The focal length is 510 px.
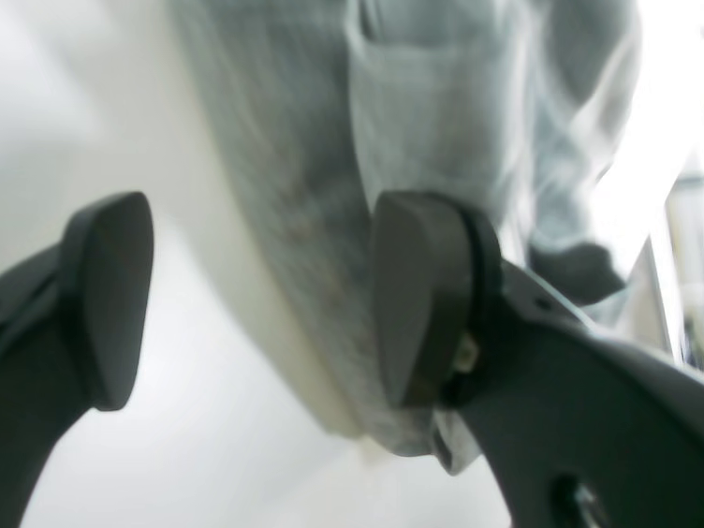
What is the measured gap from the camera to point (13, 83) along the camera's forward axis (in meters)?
0.105

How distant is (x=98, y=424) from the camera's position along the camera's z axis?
0.122 meters

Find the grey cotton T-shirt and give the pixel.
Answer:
[397,102]

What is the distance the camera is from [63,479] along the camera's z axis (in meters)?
0.115

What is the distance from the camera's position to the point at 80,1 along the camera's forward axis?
0.117m

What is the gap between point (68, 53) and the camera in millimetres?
115

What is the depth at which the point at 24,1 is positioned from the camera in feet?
0.349

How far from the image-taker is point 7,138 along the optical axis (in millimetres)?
104
